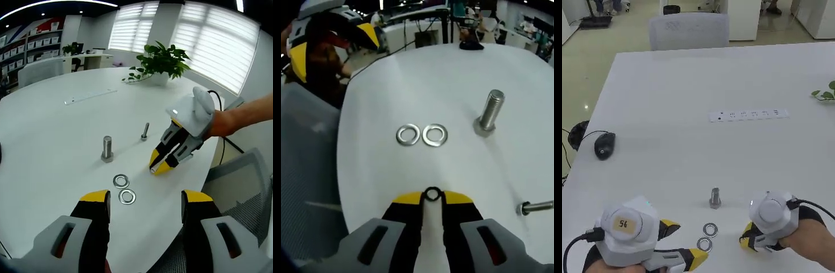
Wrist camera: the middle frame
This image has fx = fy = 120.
Q1. Is point <432, 42> nearer the camera than the small washer near <431, 189> is?
A1. No

Q2. need distance point <432, 42> to point <441, 58>
I need it in millimeters.
A2. 1971 millimetres

Q3. Depth-wise, the upright large bolt near <490, 111> or point <441, 58>: which comes first?
A3. The upright large bolt near <490, 111>

Q4. Which one is closer up, point <375, 139> or point <355, 52>?
A4. Point <375, 139>

Q5. Which is nearest the camera out of point <430, 190> and point <426, 53>?
A5. Point <430, 190>

Q6. Depth to point <413, 59>, please. I need it in millimeters.
A6. 328 millimetres

